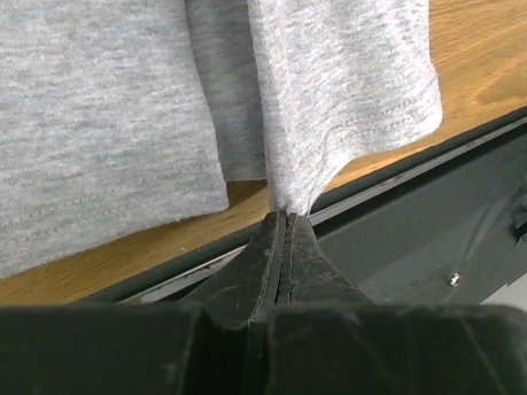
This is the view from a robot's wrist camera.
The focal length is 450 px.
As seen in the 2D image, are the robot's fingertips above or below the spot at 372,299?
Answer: Above.
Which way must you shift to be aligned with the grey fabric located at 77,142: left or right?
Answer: Left.
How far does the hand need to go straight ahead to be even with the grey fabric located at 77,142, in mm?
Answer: 6 mm.
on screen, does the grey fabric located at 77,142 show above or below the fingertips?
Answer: Above.
